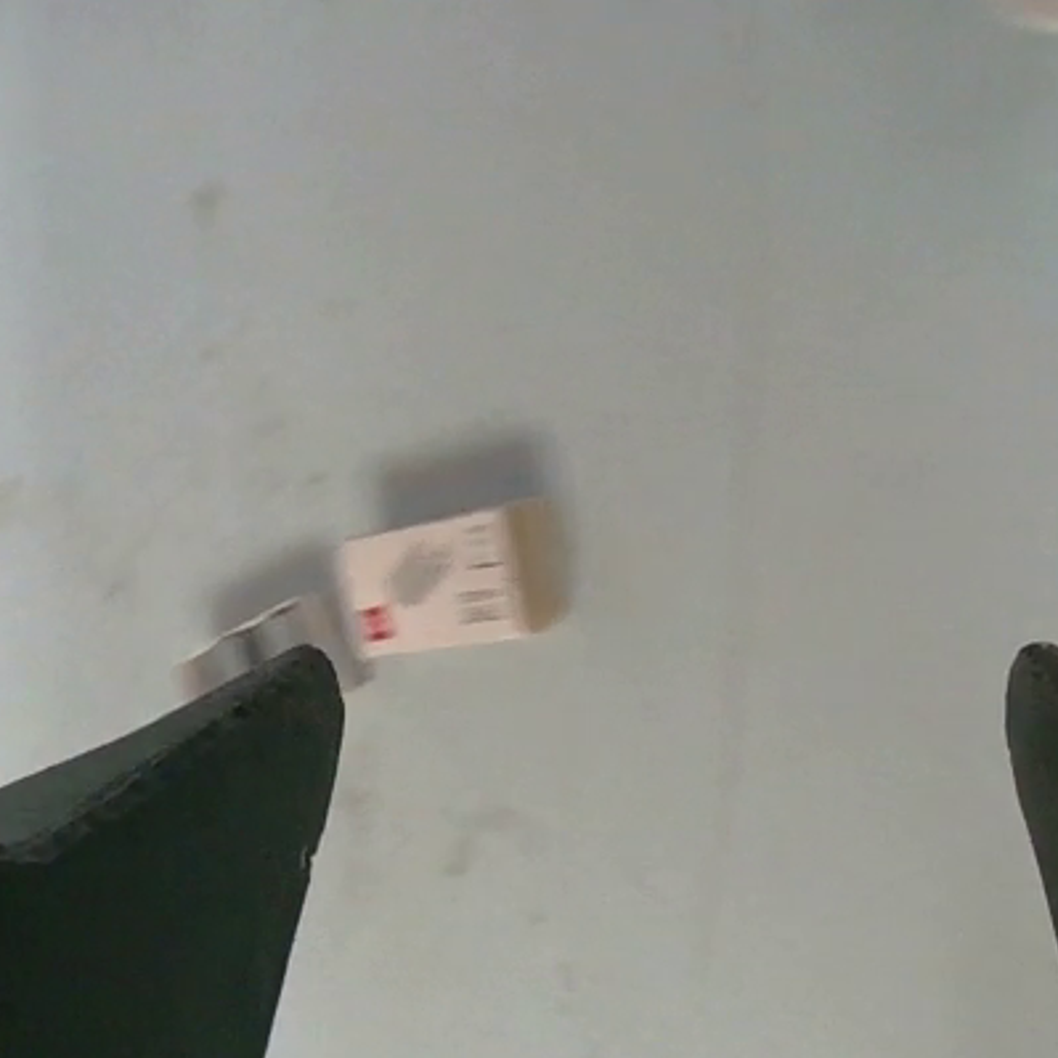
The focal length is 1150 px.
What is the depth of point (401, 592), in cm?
27.7
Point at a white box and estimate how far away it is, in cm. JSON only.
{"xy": [454, 579], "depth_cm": 26.8}
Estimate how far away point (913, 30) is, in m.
0.213
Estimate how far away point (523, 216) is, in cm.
26.3
